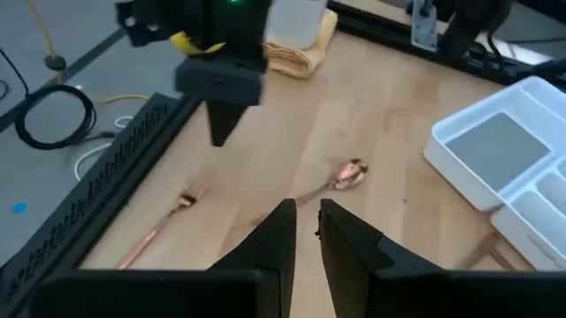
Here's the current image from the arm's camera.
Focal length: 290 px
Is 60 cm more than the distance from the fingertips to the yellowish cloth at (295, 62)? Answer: yes
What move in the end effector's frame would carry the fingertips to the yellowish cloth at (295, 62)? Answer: 0.5 cm right, 4.9 cm up, 38.3 cm forward
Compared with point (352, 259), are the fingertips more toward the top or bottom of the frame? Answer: top
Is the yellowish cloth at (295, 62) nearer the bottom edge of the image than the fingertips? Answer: no
